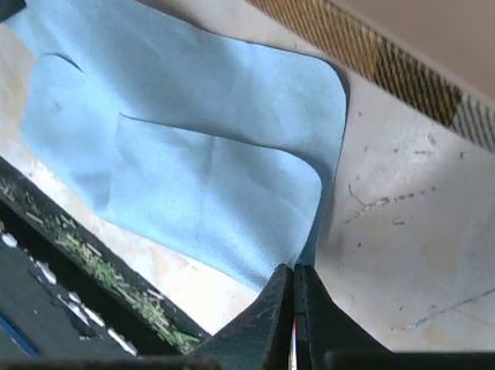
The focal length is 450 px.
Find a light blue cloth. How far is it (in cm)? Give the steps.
Pixel: (197, 137)
Endpoints: (110, 220), (179, 21)
Apparent size = √((179 − 110)² + (220 − 21)²) = 211 px
Actual size ≈ 7.8 cm
Depth = focal length × actual size ÷ apparent size = 450 × 7.8 ÷ 211 = 16.6 cm
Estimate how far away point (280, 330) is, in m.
0.091
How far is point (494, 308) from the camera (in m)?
0.133
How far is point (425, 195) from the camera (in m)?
0.134
